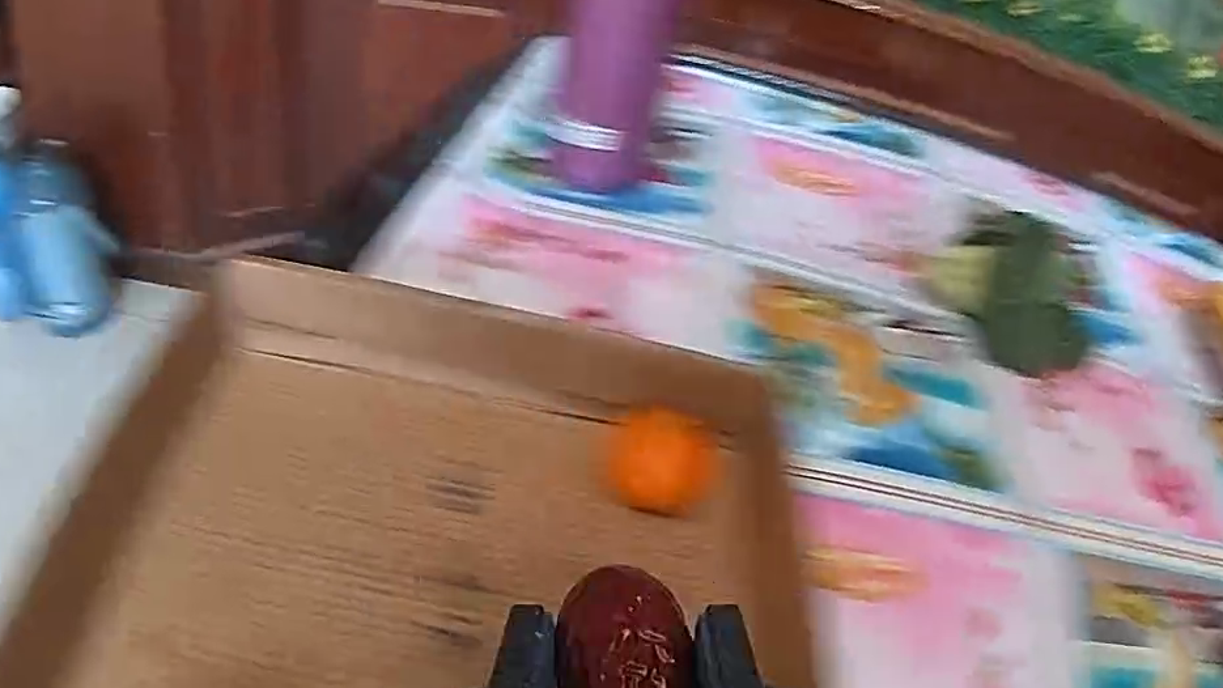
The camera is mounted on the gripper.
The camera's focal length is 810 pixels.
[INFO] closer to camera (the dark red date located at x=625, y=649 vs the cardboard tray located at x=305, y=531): dark red date
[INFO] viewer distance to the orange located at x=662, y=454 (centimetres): 25.4
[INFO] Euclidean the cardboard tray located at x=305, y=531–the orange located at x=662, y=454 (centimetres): 11.4
